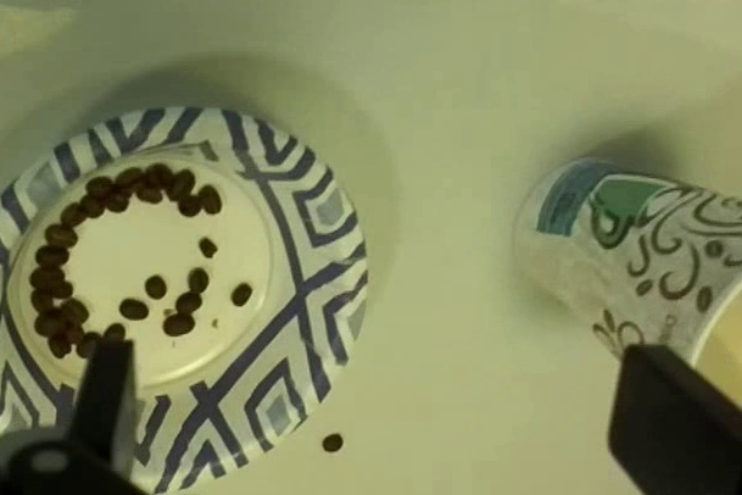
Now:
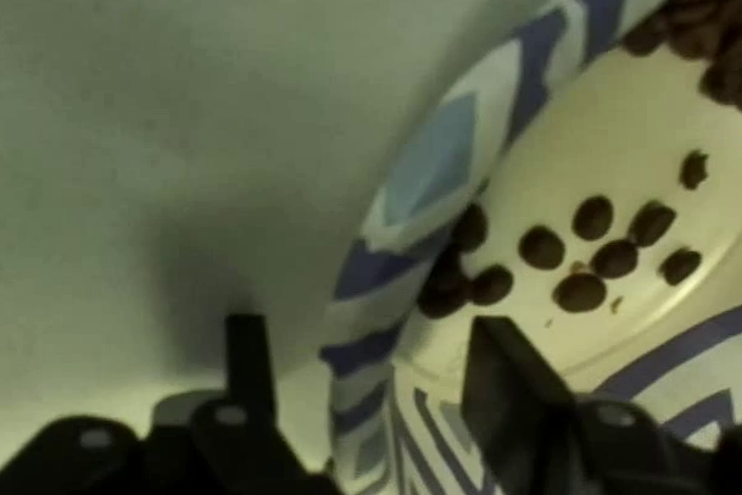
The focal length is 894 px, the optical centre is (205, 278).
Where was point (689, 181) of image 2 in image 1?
[207, 253]
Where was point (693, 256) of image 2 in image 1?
[246, 286]
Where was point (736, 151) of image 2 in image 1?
[225, 231]
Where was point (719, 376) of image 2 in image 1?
[281, 349]
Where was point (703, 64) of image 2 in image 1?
[167, 202]
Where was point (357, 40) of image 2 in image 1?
out of view
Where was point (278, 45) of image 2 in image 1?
out of view
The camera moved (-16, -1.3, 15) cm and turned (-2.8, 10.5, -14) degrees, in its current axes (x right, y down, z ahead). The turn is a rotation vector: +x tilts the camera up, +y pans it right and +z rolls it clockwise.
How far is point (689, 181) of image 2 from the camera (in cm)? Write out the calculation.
Same point in image 1: (207, 253)
Lens distortion: small
With the camera's turn undone = (207, 253) rotated by (2.8, -10.5, 14) degrees = (54, 190)
Parallax in x = 54 - 689 = -635 px
Pixels from centre = 54 - 205 = -151 px
Depth = (focal length * move right - pixels from centre * move ahead) / parallax = (894 * (-16) - (-151) * 15) / (-635) = (-14304 - (-2265)) / (-635) = -12039 / (-635) = 19.0 cm
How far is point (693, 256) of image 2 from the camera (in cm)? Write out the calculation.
Same point in image 1: (246, 286)
Lens distortion: small
With the camera's turn undone = (246, 286) rotated by (2.8, -10.5, 14) degrees = (85, 232)
Parallax in x = 85 - 693 = -608 px
Pixels from centre = 85 - 205 = -120 px
Depth = (focal length * move right - pixels from centre * move ahead) / parallax = (894 * (-16) - (-120) * 15) / (-608) = (-14304 - (-1800)) / (-608) = -12504 / (-608) = 20.6 cm
